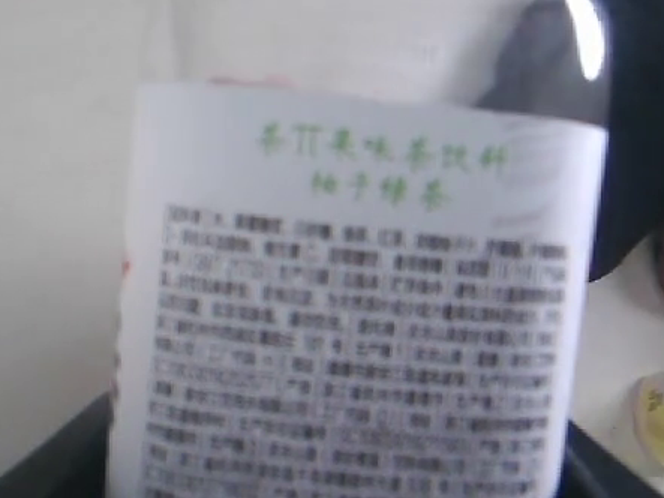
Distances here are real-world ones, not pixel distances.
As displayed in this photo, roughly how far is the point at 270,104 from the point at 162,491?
0.045 meters

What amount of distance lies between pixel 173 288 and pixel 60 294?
0.239m

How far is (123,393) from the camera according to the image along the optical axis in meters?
0.087

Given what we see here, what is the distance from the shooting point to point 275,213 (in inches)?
3.14

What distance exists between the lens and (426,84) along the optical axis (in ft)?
0.271

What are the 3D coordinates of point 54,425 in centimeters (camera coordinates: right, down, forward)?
(-10.8, 6.9, 28.7)

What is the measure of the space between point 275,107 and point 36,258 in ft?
0.820

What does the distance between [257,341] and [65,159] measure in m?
0.264

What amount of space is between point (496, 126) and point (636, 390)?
1.616 feet

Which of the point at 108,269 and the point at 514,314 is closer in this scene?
the point at 514,314

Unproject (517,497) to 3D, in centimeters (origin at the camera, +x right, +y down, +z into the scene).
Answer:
(2.2, 2.9, 8.8)

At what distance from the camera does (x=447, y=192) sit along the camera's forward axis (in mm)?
81

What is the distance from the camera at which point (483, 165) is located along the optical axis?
0.266 feet

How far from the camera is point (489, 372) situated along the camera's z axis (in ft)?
0.277

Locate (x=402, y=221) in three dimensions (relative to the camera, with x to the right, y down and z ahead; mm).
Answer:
(8, -3, 81)

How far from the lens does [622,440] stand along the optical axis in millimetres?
501

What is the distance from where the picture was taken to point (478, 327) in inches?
3.29

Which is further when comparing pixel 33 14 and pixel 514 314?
pixel 33 14

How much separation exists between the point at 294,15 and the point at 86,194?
25.7cm

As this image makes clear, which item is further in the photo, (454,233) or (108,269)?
(108,269)

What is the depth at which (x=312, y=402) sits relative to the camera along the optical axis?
0.082m
